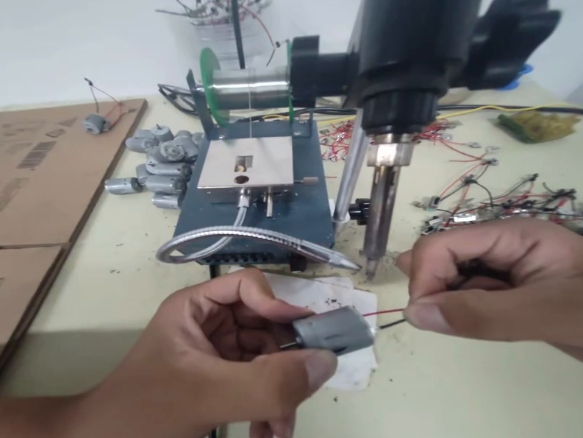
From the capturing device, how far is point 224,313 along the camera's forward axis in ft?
0.416

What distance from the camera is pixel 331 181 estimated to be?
28.2cm

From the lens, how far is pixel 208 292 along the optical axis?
0.122 metres

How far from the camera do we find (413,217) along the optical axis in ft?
0.818

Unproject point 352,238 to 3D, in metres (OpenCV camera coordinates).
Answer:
(0.059, 0.025, 0.236)

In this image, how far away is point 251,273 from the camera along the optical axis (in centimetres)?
12.9

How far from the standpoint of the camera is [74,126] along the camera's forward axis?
0.358m

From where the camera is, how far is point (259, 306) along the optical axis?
11.7cm

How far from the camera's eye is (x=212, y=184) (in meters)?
0.159

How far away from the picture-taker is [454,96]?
0.358 metres

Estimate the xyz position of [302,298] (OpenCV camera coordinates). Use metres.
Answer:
(0.008, 0.084, 0.189)

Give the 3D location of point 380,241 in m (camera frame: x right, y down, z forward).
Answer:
(0.032, 0.011, 0.089)
